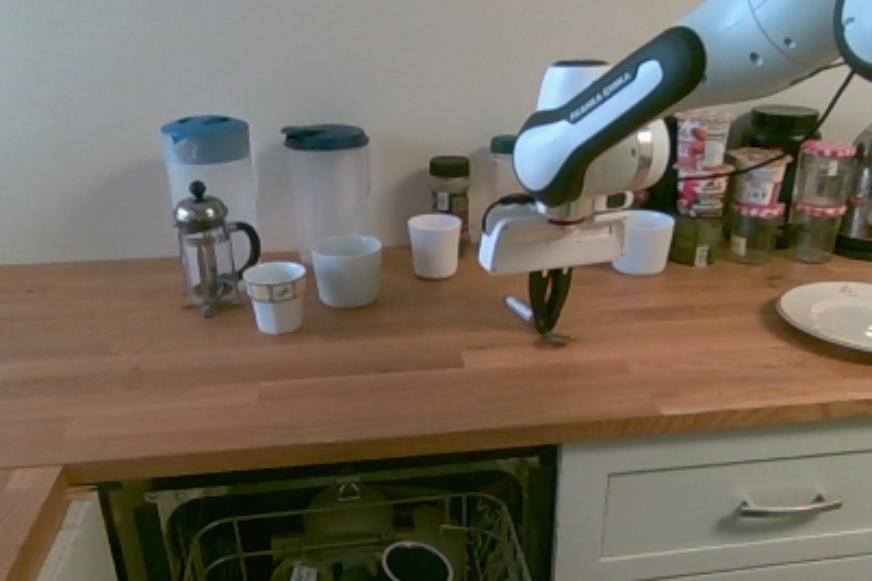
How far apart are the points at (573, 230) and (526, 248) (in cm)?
6.8
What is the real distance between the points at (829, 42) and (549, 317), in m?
0.529
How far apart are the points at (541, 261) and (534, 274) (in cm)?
2.3
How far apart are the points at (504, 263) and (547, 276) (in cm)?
7.4
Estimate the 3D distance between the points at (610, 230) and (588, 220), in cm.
4.4
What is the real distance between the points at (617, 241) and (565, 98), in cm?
21.9
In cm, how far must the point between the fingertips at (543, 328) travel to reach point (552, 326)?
1.5
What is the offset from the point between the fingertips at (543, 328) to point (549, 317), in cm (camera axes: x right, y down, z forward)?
0.8, -1.4, -0.9
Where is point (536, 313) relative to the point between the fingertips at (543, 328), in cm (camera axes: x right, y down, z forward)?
-1.1, -1.9, -2.8
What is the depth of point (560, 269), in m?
1.106
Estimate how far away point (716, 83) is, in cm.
75.1
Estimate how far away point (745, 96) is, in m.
0.769
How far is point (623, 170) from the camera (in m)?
0.911
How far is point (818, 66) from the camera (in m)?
0.722
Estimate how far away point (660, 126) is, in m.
0.930
